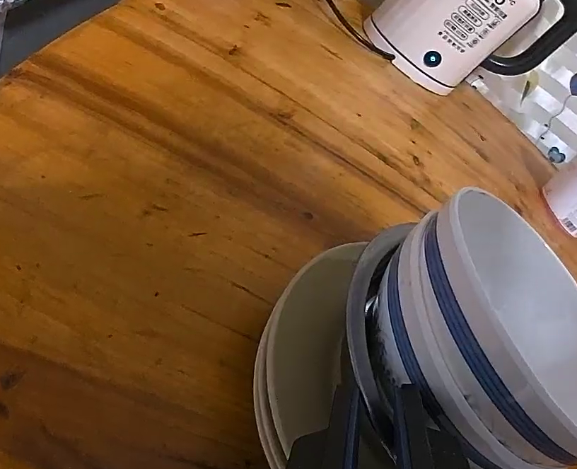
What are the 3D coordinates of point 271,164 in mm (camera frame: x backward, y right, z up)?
(-255, -11, 41)

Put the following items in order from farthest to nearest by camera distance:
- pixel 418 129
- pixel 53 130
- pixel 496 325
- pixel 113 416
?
1. pixel 418 129
2. pixel 53 130
3. pixel 113 416
4. pixel 496 325

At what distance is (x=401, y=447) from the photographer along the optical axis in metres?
0.086

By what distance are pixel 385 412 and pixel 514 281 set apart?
0.094 meters

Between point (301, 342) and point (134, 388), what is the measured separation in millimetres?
66

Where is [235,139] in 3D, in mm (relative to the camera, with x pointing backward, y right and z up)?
(-252, -32, 56)

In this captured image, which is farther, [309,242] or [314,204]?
[314,204]

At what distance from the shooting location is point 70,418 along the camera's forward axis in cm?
12.9

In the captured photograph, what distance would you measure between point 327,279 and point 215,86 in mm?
163

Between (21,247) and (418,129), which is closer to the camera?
(21,247)

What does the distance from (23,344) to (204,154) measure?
0.137 metres

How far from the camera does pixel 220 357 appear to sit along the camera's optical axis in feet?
0.564

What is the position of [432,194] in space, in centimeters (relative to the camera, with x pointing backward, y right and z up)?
(-33.9, 11.6, 3.4)

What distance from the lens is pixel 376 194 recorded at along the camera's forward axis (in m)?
0.294

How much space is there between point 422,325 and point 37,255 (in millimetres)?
147

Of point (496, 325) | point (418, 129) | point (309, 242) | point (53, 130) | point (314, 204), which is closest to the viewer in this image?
point (496, 325)

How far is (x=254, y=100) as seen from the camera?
283mm

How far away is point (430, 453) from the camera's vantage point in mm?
82

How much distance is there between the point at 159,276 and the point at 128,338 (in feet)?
0.104

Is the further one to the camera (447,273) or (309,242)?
(309,242)

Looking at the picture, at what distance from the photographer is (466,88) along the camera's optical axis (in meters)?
0.603

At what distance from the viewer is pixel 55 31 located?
35.5cm

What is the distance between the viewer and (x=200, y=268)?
0.629ft
